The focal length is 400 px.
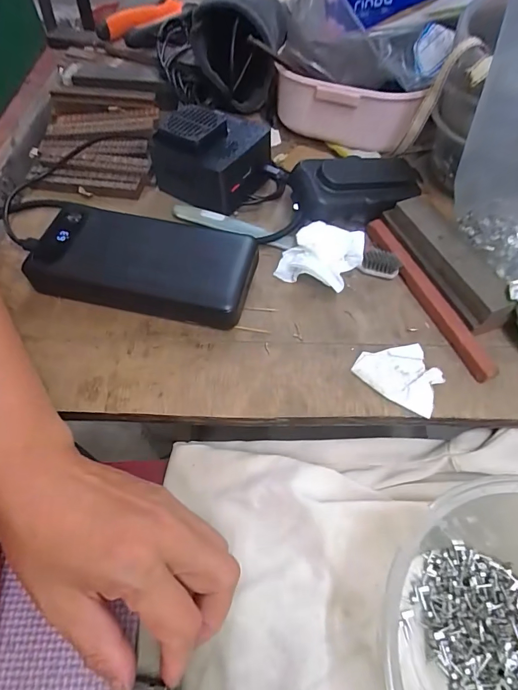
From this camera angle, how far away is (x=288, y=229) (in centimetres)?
31.5

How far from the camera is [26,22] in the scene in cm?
48.2

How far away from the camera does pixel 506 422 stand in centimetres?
24.9

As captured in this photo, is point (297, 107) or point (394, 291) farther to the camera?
point (297, 107)

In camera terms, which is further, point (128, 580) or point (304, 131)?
point (304, 131)

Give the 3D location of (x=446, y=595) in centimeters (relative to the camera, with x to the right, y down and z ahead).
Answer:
(10.4, 14.0, 22.4)

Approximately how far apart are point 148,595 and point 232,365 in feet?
0.447

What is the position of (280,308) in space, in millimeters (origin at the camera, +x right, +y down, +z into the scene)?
(16, -26, 290)

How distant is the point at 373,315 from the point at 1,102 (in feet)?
1.777

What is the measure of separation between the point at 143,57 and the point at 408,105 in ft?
0.945

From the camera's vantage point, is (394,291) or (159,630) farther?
(394,291)

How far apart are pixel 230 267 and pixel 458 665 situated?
0.855 feet

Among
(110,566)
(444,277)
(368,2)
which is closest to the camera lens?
(110,566)

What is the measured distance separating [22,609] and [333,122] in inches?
16.50

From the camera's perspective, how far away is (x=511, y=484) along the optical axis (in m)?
0.186

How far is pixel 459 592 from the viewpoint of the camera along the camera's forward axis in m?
0.224

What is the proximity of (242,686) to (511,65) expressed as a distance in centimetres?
35.5

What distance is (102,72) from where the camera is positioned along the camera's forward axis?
40.9cm

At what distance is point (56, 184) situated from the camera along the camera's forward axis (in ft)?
1.149

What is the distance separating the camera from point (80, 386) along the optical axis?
25.7 cm

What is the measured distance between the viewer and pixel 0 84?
1.664 ft

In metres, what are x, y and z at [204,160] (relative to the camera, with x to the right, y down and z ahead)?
(-0.041, -0.139, 0.302)

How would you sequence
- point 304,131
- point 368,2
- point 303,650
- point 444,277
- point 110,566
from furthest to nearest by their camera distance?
point 304,131 > point 368,2 > point 444,277 > point 303,650 > point 110,566
